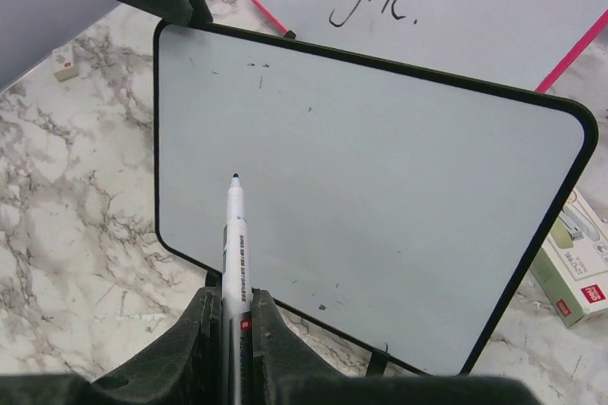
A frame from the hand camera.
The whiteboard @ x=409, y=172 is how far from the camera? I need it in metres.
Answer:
Maybe 0.271 metres.
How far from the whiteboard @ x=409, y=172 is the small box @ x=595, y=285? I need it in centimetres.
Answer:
Roughly 19.0 centimetres in a straight line.
